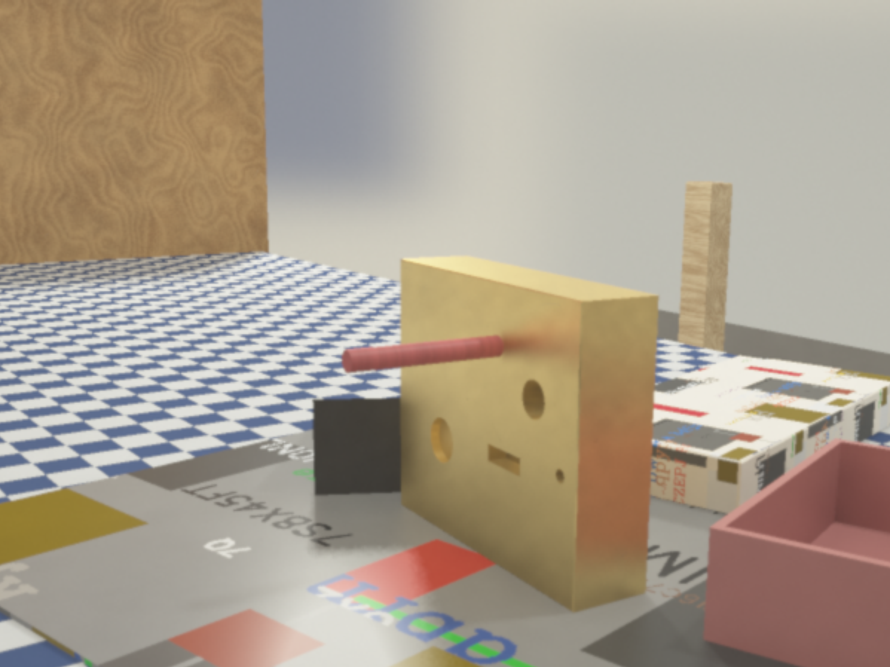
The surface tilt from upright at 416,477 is 0°.
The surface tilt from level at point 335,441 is 90°.
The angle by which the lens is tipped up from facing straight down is 80°.
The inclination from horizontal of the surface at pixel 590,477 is 90°.
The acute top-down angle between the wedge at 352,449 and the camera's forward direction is 5°.
